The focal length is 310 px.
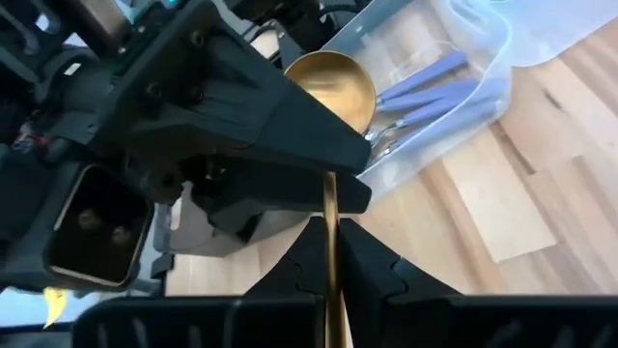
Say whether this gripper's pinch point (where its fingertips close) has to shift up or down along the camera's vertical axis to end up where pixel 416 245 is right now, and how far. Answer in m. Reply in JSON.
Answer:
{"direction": "down", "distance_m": 0.041}

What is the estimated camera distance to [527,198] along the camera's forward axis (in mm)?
227

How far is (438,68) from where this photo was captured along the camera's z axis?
0.307 metres

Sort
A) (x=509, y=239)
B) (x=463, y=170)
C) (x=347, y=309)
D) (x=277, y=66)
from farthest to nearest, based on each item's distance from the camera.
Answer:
(x=277, y=66) → (x=463, y=170) → (x=509, y=239) → (x=347, y=309)

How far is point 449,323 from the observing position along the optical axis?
41 mm

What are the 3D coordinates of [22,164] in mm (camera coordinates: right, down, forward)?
(-99, -4, 107)

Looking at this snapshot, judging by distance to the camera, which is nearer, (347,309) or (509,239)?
(347,309)

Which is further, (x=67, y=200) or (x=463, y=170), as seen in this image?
(x=463, y=170)

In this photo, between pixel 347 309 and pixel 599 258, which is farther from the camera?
pixel 599 258

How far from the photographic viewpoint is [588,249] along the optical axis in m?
0.197

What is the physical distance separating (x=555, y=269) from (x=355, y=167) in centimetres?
19.3

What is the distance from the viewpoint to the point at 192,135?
106 millimetres

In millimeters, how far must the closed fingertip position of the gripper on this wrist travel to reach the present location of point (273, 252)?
267

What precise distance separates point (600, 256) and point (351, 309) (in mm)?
201

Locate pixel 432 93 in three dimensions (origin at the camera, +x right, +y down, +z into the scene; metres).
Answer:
(0.118, -0.077, 0.293)

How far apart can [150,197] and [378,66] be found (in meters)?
0.311

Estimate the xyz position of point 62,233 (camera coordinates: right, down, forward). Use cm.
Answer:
(-8.5, 2.0, 10.7)

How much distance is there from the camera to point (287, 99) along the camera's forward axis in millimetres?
106

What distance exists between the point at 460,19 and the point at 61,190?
358 millimetres

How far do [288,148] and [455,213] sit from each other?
0.669 feet

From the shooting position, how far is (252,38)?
23.35 inches

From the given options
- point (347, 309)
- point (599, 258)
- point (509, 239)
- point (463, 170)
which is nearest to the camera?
point (347, 309)

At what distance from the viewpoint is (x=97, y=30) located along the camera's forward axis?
0.109 metres

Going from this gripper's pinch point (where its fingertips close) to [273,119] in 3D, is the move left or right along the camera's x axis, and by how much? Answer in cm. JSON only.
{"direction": "left", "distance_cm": 2.2}

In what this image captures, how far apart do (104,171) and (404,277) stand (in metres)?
0.110

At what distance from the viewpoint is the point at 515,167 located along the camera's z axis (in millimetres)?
239

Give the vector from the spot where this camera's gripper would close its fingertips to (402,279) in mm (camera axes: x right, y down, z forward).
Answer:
(9, 3, -46)
